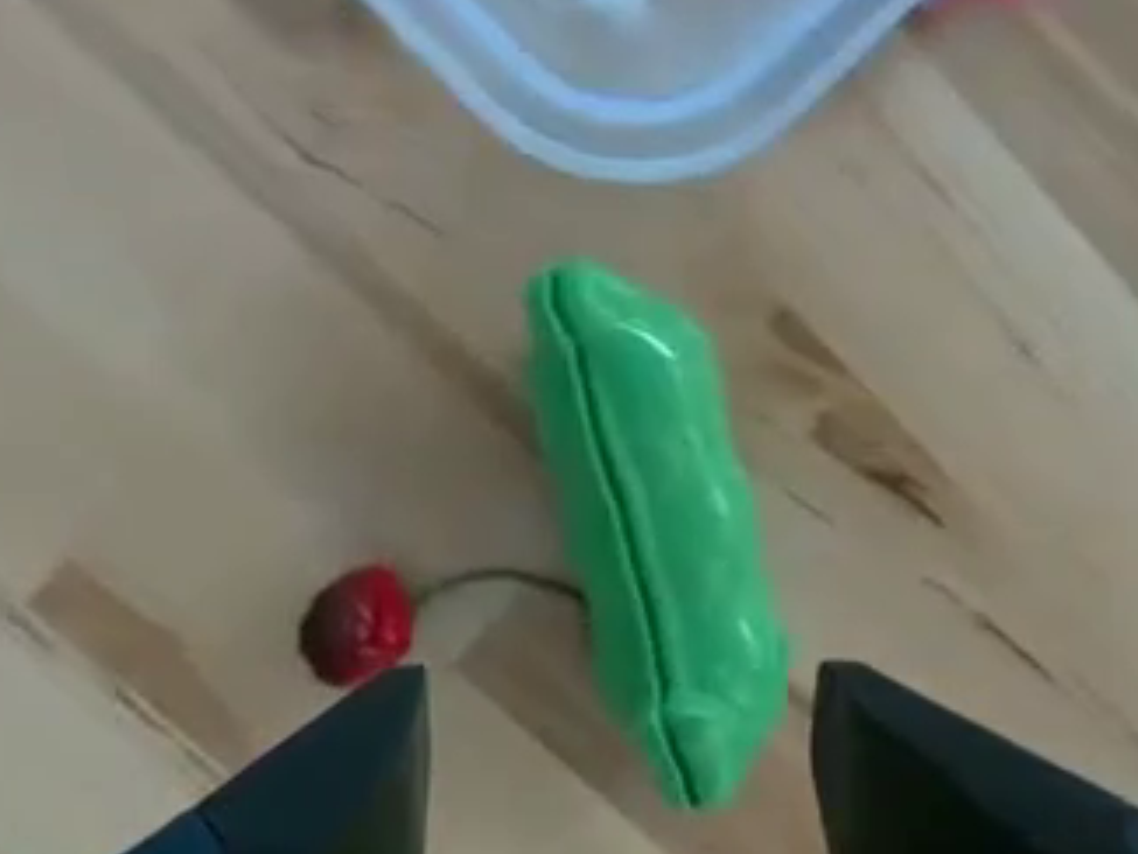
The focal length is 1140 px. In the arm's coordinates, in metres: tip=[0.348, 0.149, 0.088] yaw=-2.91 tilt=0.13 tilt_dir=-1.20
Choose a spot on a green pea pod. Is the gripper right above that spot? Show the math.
Green pea pod: at (656, 540)
Going straight down, the gripper lands at: (602, 530)
Error right in the picture ≈ 0.009 m
Error up in the picture ≈ -0.001 m
Picture right, in the arm's axes = (cos(yaw), sin(yaw)) = (cos(-2.91), sin(-2.91)) = (-0.973, -0.230)
Picture up, in the arm's axes = (-sin(yaw), cos(yaw)) = (0.230, -0.973)
Move = error right × picture right + error up × picture up = 0.009 × (-0.973, -0.230) + (-0.001) × (0.230, -0.973) = (-0.009, -0.001) m
New position = tip + move = (0.348, 0.149) + (-0.009, -0.001) = (0.339, 0.148) m
Length of the move = √((-0.009)² + (-0.001)²) = 0.009 m
Lined up (within 0.02 m)? 0.009 < 0.02, so yes
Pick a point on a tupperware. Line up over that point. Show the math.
Tupperware: at (684, 29)
Going straight down, the gripper lands at: (602, 530)
Error right in the picture ≈ 0.013 m
Error up in the picture ≈ 0.078 m
Picture right, in the arm's axes = (cos(yaw), sin(yaw)) = (cos(-2.91), sin(-2.91)) = (-0.973, -0.230)
Picture up, in the arm's axes = (-sin(yaw), cos(yaw)) = (0.230, -0.973)
Move = error right × picture right + error up × picture up = 0.013 × (-0.973, -0.230) + 0.078 × (0.230, -0.973) = (0.005, -0.079) m
New position = tip + move = (0.348, 0.149) + (0.005, -0.079) = (0.353, 0.070) m
Length of the move = √(0.005² + (-0.079)²) = 0.079 m
Already lined up (within 0.02 m)? 0.079 ≥ 0.02, so no
